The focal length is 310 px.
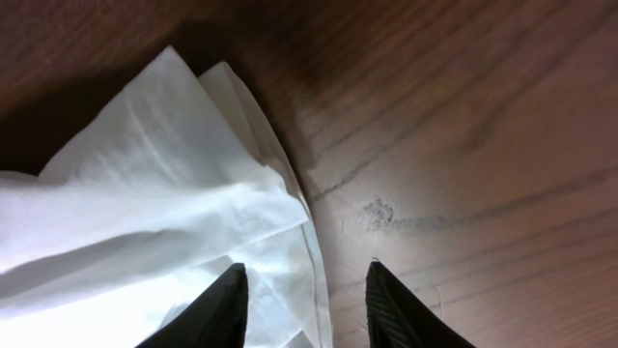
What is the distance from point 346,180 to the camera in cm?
14.5

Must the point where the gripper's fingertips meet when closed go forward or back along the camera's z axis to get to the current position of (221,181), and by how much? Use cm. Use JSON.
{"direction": "forward", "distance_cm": 2.6}

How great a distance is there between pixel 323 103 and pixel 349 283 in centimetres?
10.0

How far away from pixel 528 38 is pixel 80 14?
6.74 inches

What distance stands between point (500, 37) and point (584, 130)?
0.059 metres

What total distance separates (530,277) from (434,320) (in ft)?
0.481

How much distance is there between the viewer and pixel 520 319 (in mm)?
182

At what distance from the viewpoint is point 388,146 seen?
13.8 centimetres

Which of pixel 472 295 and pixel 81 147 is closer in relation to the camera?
pixel 81 147

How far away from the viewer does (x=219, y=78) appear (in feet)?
0.393

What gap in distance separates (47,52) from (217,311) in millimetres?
127

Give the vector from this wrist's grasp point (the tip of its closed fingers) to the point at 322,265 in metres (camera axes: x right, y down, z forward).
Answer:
(0.008, 0.012, 0.064)

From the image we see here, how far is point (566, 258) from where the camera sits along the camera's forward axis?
163 millimetres

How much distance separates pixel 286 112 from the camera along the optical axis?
0.132 metres

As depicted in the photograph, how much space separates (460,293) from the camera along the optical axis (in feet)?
0.569

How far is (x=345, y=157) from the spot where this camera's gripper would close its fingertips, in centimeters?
6.4

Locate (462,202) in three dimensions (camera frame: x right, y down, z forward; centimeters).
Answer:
(7.5, 1.4, 15.0)

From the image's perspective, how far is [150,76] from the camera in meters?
0.111

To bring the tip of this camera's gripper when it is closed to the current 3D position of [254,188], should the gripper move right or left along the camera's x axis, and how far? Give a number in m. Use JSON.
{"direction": "left", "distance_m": 0.020}

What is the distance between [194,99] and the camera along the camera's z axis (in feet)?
0.369

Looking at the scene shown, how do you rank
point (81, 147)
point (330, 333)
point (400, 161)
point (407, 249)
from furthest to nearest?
point (330, 333)
point (407, 249)
point (400, 161)
point (81, 147)

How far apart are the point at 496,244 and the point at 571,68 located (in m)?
0.087

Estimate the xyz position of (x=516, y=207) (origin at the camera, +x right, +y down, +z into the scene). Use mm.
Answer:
(102, 17, 151)

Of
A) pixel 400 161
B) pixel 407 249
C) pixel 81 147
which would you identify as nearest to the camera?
pixel 81 147

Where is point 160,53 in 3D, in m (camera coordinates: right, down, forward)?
(-0.057, -0.047, 0.123)

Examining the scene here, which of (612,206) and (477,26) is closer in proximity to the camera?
(477,26)

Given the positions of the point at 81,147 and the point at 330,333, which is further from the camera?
the point at 330,333
